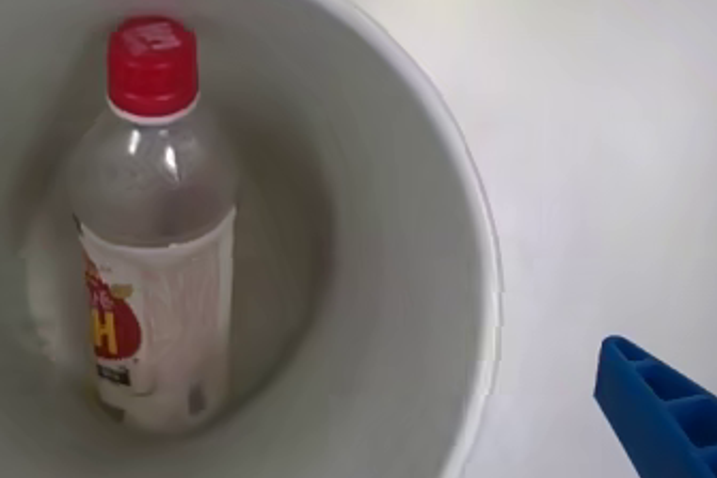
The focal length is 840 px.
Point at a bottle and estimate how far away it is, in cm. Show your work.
Location: (154, 199)
Endpoints: (77, 225), (233, 225)
Size in pixels = 233 − 77 = 156 px
True size ≈ 5.9 cm
Distance = focal length × true size / size in pixels = 840 × 5.9 / 156 = 31.8 cm
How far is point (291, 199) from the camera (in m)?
0.44
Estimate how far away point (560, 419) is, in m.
0.46
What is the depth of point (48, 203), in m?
0.43
